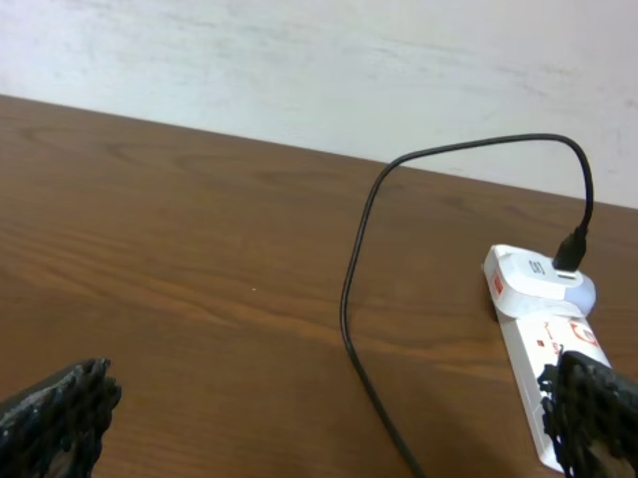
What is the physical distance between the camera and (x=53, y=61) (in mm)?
596

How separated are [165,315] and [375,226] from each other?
22.3 centimetres

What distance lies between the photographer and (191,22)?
544 mm

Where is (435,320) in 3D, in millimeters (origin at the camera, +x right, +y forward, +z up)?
(91, 344, -64)

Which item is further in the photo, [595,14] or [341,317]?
[595,14]

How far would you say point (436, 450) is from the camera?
0.836 ft

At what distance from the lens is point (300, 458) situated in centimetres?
24.1

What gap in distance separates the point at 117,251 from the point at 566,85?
1.762ft

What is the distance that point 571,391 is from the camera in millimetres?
81

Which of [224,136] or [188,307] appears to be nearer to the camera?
[188,307]

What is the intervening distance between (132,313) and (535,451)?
27.9 centimetres

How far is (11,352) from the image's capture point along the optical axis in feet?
0.917

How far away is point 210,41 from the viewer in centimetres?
55.3

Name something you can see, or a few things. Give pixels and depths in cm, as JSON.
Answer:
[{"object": "pale wall", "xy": [325, 49], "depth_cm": 54.9}]

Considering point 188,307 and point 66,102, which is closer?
point 188,307

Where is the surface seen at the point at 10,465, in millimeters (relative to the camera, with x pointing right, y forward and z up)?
(-48, 69, -35)

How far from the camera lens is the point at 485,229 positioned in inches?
18.38

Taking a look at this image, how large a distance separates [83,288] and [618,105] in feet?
2.024
